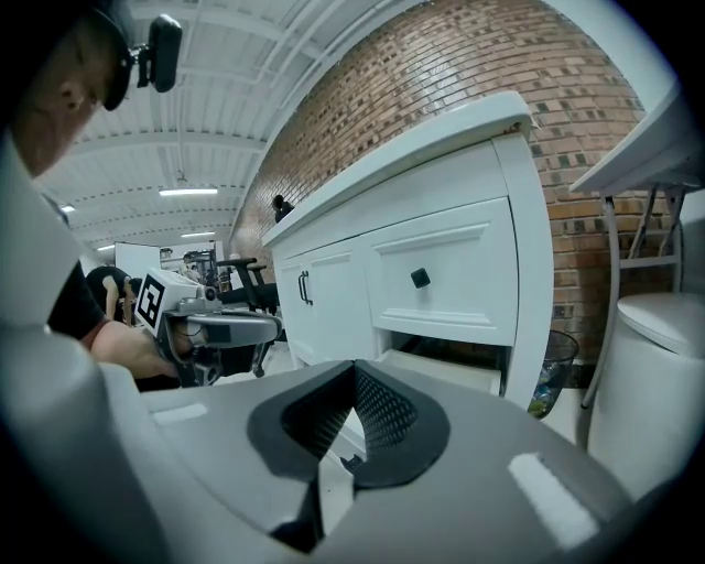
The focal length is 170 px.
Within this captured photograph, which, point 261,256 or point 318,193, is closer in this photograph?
point 318,193

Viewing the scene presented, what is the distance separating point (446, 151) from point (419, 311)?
28.2 cm

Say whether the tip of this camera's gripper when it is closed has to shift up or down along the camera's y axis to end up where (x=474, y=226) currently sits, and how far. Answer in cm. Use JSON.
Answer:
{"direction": "up", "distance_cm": 13.2}

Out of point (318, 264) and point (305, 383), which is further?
point (318, 264)

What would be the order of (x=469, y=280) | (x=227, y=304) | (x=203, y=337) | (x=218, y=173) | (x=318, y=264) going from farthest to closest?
(x=218, y=173)
(x=227, y=304)
(x=318, y=264)
(x=469, y=280)
(x=203, y=337)

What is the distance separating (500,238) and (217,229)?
5.454 metres

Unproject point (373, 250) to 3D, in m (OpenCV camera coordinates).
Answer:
(0.045, -0.065, 0.356)

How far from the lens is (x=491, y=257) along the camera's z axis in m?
0.195

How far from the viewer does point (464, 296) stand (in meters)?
0.239

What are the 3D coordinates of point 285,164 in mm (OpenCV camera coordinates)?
(-751, -1295, 1559)

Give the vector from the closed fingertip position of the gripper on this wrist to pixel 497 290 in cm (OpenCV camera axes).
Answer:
(21.5, -3.9, 8.9)

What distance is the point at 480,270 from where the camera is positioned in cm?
21.3

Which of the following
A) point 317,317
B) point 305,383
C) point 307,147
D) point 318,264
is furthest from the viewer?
point 307,147

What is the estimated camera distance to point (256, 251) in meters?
2.821

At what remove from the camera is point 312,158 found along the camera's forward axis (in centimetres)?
118.5

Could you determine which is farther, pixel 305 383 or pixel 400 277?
pixel 400 277

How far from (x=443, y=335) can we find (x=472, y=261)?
13.9 cm

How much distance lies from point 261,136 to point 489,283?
3343 mm

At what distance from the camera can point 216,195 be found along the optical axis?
314.8 centimetres

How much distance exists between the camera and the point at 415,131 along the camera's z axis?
0.200m

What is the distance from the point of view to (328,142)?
1014 mm

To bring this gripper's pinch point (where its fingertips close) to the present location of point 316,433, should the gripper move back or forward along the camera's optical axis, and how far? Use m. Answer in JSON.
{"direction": "back", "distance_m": 0.042}

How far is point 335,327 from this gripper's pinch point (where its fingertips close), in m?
0.424

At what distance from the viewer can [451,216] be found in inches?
8.97

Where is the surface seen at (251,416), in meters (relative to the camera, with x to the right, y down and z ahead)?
(-0.034, 0.045, 0.041)

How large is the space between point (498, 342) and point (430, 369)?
17.6 centimetres

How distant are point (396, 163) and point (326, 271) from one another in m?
0.342
